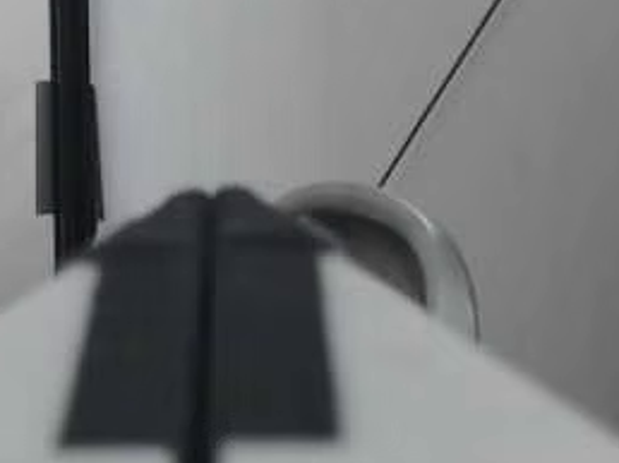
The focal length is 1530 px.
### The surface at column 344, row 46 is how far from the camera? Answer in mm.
740

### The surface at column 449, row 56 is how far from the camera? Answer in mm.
666

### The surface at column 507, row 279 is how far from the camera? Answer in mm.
632

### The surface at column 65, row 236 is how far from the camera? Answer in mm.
984

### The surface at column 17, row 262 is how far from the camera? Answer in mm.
1074

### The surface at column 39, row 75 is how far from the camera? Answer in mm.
1067

